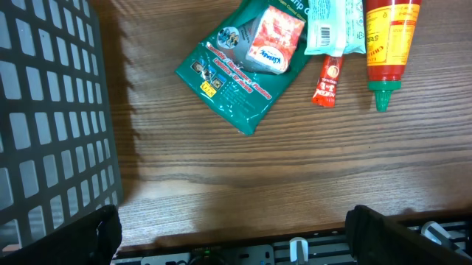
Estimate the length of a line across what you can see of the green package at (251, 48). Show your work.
Actual size ≈ 12.6 cm
Opposite edges: (220, 25), (293, 80)
Apparent size = √((293 − 220)² + (80 − 25)²) = 91 px
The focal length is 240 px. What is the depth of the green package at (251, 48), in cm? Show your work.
Depth = focal length × actual size ÷ apparent size = 240 × 12.6 ÷ 91 = 33.2 cm
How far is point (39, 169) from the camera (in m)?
0.18
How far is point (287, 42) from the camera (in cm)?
31.2
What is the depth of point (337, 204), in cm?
37.5
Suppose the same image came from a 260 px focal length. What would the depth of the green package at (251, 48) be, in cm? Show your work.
Depth = focal length × actual size ÷ apparent size = 260 × 12.6 ÷ 91 = 36.0 cm
